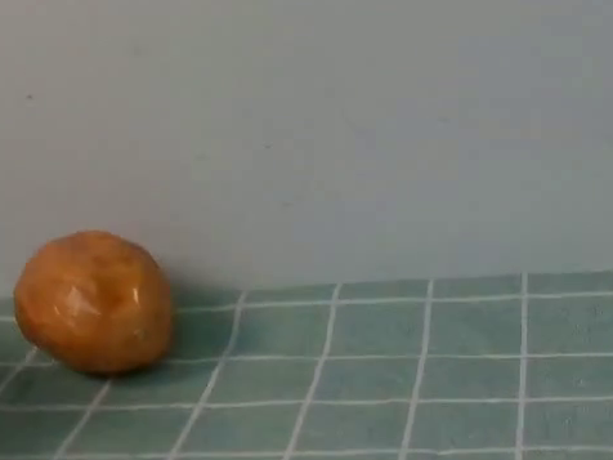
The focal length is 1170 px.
Using depth, how far is the spot at pixel column 9, row 267 from the spot at pixel column 286, row 304?
Answer:
151 millimeters or so.
How far off is the spot at pixel column 152, row 34 from the spot at pixel column 111, row 181?
Answer:
Best guess: 83 millimeters.
Find the depth of the spot at pixel column 286, row 304.
Answer:
It's roughly 612 millimeters from the lens.
closest to cam between the spot at pixel column 598, row 322 and the spot at pixel column 9, row 267?
Answer:
The spot at pixel column 598, row 322 is closer to the camera.
Is the spot at pixel column 152, row 34 less than 1000 millimeters from the camera?
Answer:
yes
How far off is the spot at pixel column 390, row 191 from whoever took this picture?
Answer:
Roughly 595 millimeters.
